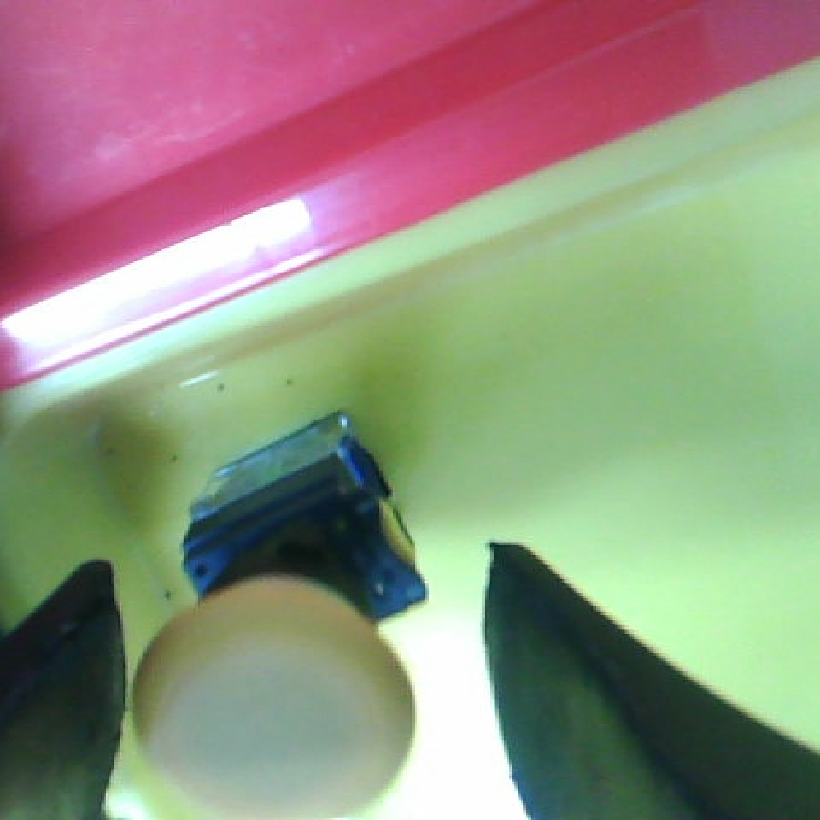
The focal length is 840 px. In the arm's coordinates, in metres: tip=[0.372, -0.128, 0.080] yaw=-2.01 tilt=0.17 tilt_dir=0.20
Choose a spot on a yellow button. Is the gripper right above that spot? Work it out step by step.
Yellow button: at (277, 708)
Spot straight below the gripper: (316, 621)
Gap right in the picture ≈ -0.004 m
Gap up in the picture ≈ -0.008 m
Picture right, in the arm's axes = (cos(yaw), sin(yaw)) = (cos(-2.01), sin(-2.01)) = (-0.425, -0.905)
Picture up, in the arm's axes = (-sin(yaw), cos(yaw)) = (0.905, -0.425)
Move = gap right · picture right + gap up · picture up = -0.004 · (-0.425, -0.905) + (-0.008) · (0.905, -0.425) = (-0.006, 0.007) m
Target = tip + move = (0.372, -0.128) + (-0.006, 0.007) = (0.366, -0.121) m
Distance to move = √((-0.006)² + 0.007²) = 0.009 m
Lined up (within 0.02 m)? 0.009 < 0.02, so yes
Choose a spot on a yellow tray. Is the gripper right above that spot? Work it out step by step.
Yellow tray: at (641, 325)
Spot straight below the gripper: (316, 621)
Gap right in the picture ≈ 0.060 m
Gap up in the picture ≈ 0.030 m
Picture right, in the arm's axes = (cos(yaw), sin(yaw)) = (cos(-2.01), sin(-2.01)) = (-0.425, -0.905)
Picture up, in the arm's axes = (-sin(yaw), cos(yaw)) = (0.905, -0.425)
Move = gap right · picture right + gap up · picture up = 0.060 · (-0.425, -0.905) + 0.030 · (0.905, -0.425) = (0.002, -0.067) m
Target = tip + move = (0.372, -0.128) + (0.002, -0.067) = (0.374, -0.195) m
Distance to move = √(0.002² + (-0.067)²) = 0.067 m
Lined up (within 0.02 m)? 0.067 ≥ 0.02, so no
